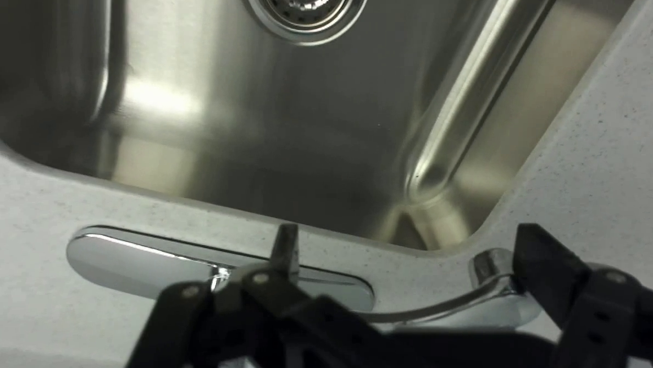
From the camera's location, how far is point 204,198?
0.33 m

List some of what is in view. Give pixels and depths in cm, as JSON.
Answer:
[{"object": "spout", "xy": [456, 311], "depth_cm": 16.0}, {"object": "oval base plate", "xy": [127, 265], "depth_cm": 32.3}]

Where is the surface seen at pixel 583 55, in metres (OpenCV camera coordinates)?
(0.187, -0.094, 0.294)

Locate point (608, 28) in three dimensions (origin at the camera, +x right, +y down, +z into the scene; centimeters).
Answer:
(19.1, -10.6, 27.4)

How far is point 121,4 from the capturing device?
369 millimetres

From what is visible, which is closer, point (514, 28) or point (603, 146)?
point (603, 146)

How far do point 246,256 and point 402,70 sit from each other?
24.7 cm

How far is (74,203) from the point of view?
11.79 inches

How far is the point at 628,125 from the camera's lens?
0.964 ft

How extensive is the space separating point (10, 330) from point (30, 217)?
0.468 feet

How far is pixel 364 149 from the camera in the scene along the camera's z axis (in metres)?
0.46

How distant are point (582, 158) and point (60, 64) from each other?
447mm

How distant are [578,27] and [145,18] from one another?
37.1cm

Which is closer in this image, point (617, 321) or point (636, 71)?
point (617, 321)

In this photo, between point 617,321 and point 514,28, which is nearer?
point 617,321

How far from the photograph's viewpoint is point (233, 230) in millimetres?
322

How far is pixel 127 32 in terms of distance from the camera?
0.38m

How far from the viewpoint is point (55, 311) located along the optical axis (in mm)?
360
